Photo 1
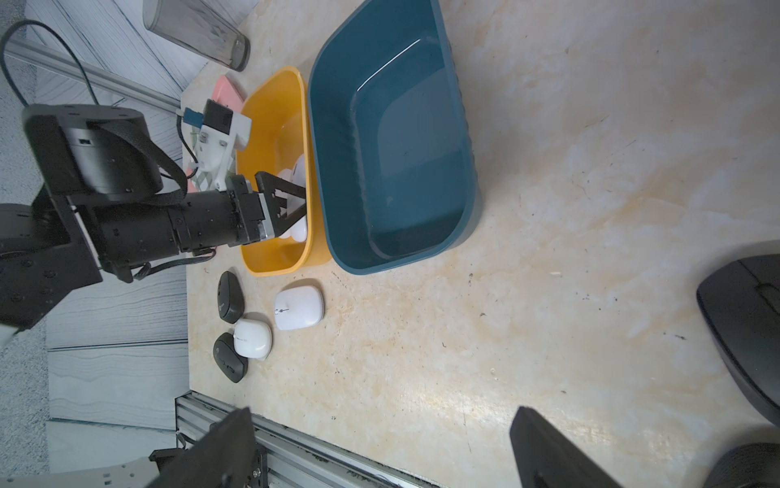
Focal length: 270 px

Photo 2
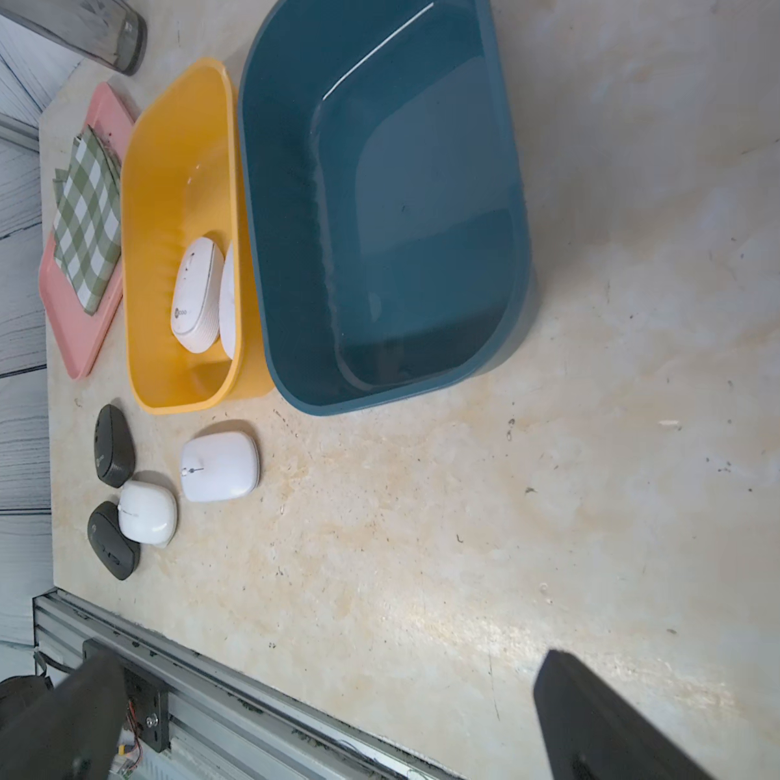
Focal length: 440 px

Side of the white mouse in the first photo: left.
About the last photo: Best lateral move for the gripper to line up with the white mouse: left.
